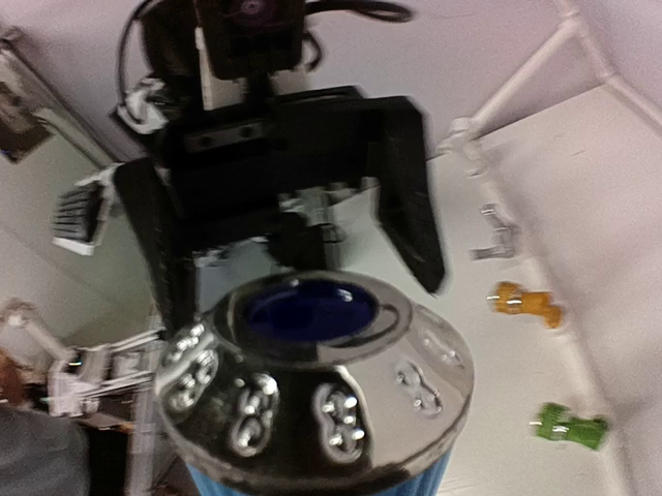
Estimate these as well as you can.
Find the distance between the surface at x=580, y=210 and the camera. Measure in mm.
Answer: Somewhere near 475 millimeters.
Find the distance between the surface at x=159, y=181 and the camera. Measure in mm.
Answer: 136 millimeters.
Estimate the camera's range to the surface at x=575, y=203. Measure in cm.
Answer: Looks like 48.6 centimeters.
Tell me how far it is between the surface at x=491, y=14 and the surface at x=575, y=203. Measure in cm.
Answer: approx 36.6 centimeters
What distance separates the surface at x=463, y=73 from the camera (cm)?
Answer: Looks like 59.4 centimeters.
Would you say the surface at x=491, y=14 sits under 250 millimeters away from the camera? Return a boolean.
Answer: False
